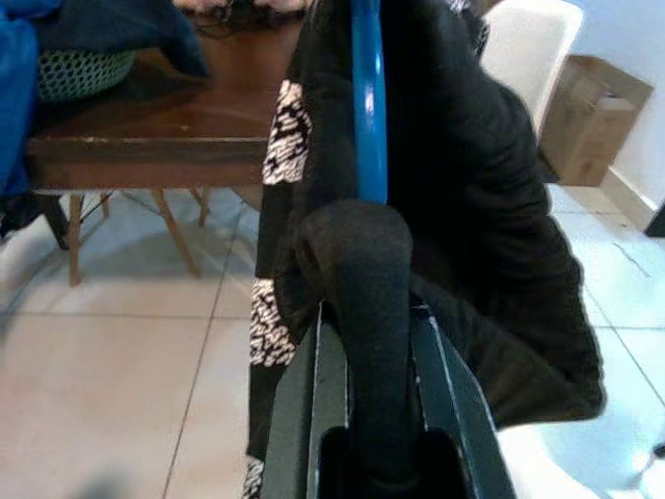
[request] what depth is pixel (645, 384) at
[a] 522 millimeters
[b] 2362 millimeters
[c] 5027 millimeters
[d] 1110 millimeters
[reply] [d] 1110 millimeters
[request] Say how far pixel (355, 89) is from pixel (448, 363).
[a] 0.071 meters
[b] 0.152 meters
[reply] [a] 0.071 meters
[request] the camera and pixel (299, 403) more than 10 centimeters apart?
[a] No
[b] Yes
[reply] [a] No
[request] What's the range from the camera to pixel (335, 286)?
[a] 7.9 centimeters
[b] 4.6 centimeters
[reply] [a] 7.9 centimeters
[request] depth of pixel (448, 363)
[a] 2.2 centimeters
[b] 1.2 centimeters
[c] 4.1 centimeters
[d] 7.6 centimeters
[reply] [d] 7.6 centimeters
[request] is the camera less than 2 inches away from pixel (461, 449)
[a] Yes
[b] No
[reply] [b] No
